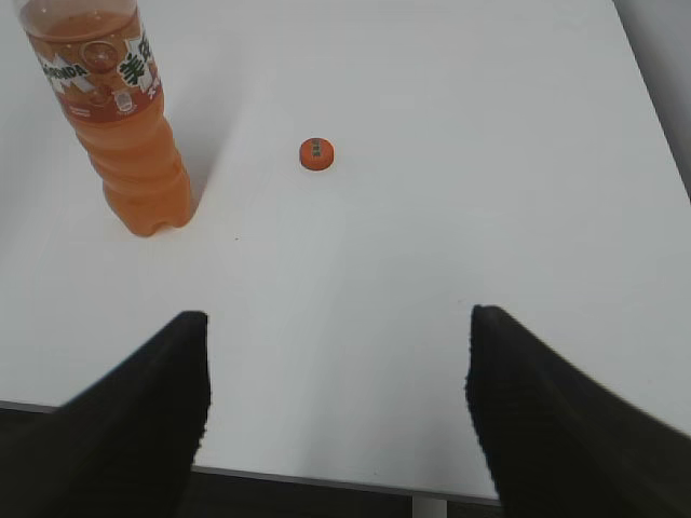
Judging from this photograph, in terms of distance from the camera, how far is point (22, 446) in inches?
2.77

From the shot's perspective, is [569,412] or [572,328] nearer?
[569,412]

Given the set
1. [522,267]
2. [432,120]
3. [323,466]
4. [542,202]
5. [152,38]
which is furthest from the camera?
[152,38]

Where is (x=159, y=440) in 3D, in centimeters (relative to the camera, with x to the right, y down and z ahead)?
(-3.2, 3.4, 8.9)

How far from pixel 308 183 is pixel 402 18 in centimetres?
27.7

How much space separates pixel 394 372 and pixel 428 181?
179mm

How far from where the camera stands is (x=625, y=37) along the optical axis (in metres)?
0.61

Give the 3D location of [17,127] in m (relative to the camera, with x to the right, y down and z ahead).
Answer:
(-0.294, -0.100, 0.476)

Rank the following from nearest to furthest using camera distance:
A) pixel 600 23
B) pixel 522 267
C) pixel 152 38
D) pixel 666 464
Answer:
pixel 666 464, pixel 522 267, pixel 152 38, pixel 600 23

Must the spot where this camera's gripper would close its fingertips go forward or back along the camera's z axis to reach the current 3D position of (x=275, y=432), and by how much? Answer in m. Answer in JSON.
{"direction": "forward", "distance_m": 0.207}

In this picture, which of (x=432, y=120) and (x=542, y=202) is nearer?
(x=542, y=202)

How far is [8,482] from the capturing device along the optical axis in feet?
0.20

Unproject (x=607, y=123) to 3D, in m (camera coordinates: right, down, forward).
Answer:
(0.251, -0.112, 0.516)

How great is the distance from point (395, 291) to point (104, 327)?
20.5 cm

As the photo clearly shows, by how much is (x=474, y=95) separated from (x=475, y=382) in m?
0.47

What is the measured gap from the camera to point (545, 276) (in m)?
0.41

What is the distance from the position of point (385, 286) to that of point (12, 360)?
0.836ft

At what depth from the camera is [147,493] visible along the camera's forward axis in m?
0.08

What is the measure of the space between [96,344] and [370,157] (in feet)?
0.87

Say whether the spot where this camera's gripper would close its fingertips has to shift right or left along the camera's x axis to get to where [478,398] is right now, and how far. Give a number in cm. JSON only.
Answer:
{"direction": "right", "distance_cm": 2.9}

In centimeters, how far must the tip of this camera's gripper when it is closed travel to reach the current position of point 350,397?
23.5

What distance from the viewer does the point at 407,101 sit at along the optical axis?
52.3 centimetres

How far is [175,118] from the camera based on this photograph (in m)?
0.49

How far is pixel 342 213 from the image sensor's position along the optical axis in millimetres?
435

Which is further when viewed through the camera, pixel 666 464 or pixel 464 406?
pixel 464 406

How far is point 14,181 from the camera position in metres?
0.44

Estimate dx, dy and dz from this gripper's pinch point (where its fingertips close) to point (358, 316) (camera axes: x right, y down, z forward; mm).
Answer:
(9, 30, 258)
